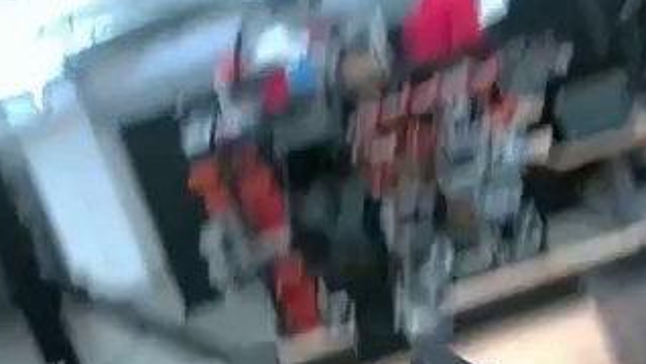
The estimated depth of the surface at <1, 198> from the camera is 70 centimetres.
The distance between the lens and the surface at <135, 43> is 375 centimetres.
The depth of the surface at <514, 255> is 232 centimetres.
